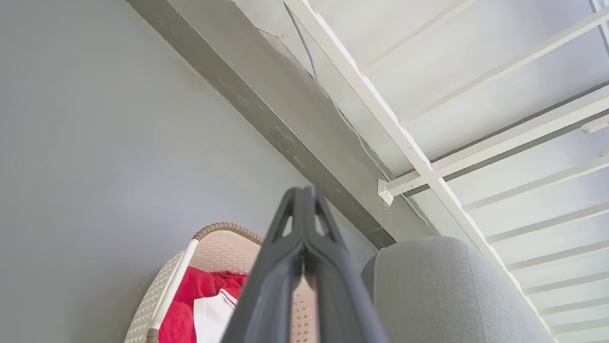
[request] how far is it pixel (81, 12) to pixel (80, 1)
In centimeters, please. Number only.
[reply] 2.7
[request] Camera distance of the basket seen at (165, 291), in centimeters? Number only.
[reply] 32.2
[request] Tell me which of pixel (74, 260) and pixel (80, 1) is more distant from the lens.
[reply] pixel (80, 1)
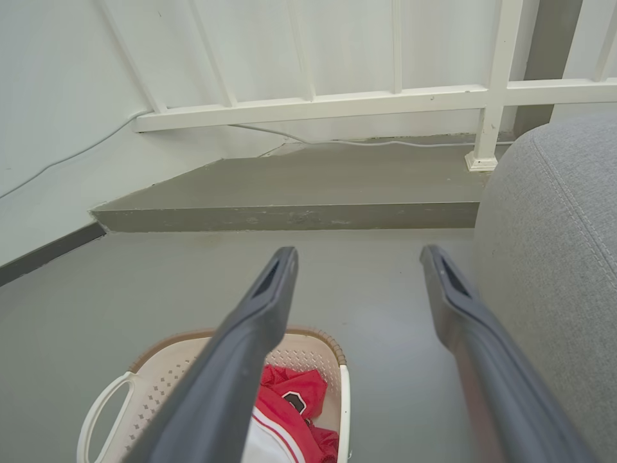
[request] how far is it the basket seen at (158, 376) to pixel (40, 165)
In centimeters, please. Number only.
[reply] 65.6
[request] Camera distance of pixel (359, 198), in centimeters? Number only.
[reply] 71.0
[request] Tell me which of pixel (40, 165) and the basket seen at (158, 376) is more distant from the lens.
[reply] pixel (40, 165)
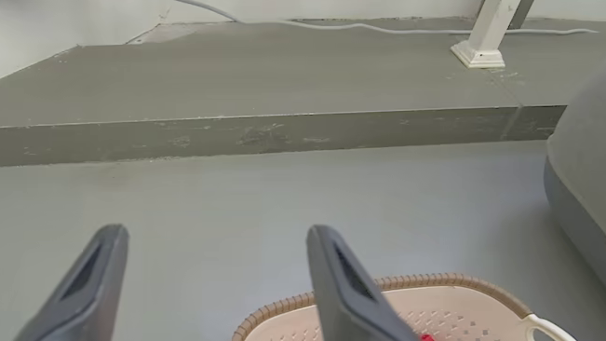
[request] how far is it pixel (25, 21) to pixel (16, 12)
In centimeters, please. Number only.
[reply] 2.4
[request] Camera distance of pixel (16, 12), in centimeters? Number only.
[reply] 67.2
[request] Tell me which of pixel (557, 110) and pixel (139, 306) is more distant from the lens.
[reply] pixel (557, 110)
